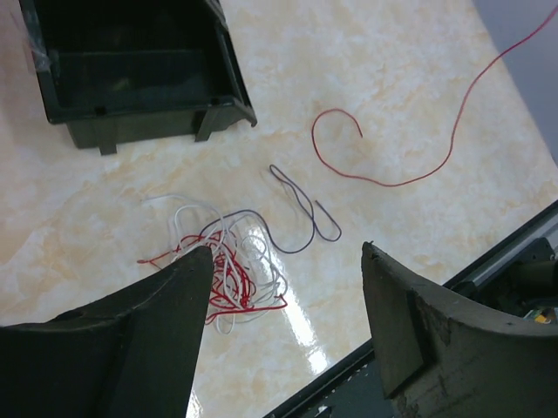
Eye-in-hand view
Input: What's the z-distance of the point at (x=542, y=196) from the camera? (in centimetres) Number only.
Output: 56.8
Input: Could you work out the distance between the black bin at pixel (x=131, y=70) and the point at (x=281, y=361)? (in centimetres) Number only.
Output: 33.2
Input: Please tell me the depth of the point at (x=143, y=127) as seen from the camera. (in centimetres) Number only.
Output: 29.7
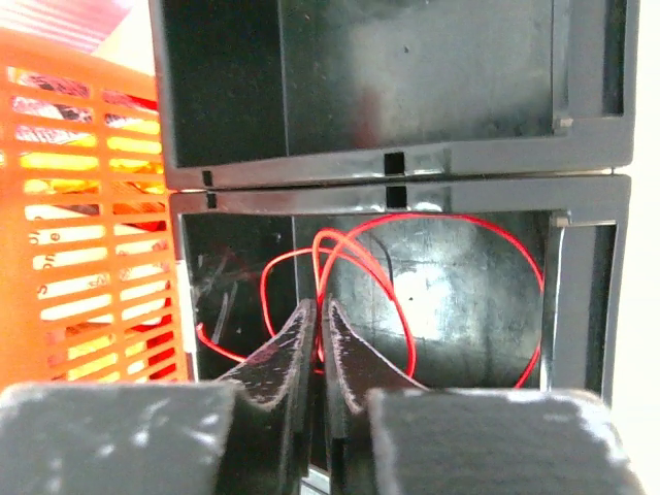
Input: What's the z-distance of the black tray at pixel (x=443, y=194) from the camera? (in centimetres) Number only.
Output: 11.3
Input: Could you work out the distance between the point at (x=578, y=185) and the black tray at pixel (x=443, y=194)? (in centimetres) Number only.
Output: 4.1
Input: Please tell me the depth of the point at (x=557, y=237) as seen from the camera. (in centimetres) Number only.
Output: 12.3
